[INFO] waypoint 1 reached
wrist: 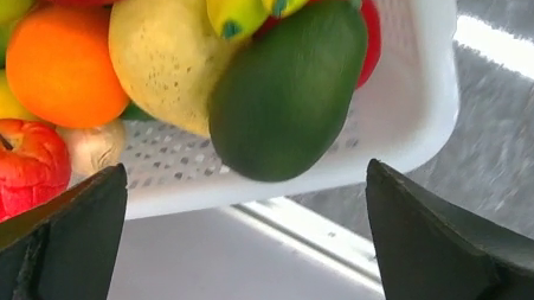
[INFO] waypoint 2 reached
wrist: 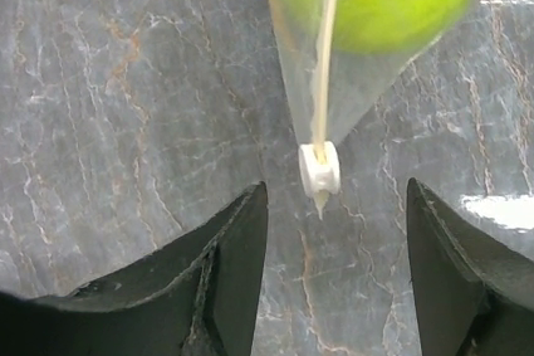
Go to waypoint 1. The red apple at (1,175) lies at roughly 24cm from the camera.
